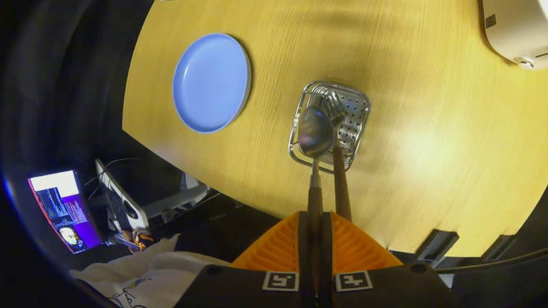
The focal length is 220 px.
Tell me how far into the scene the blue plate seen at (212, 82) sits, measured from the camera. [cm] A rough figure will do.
About 39 centimeters.
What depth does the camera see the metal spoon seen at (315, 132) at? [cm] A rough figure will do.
20 centimeters, roughly.
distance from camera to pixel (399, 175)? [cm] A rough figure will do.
Pixel (399, 175) sits about 28 centimeters away.
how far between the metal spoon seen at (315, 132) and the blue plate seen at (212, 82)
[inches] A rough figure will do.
It's about 11 inches.
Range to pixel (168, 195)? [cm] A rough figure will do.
It's 137 centimeters away.
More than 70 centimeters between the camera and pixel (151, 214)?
yes
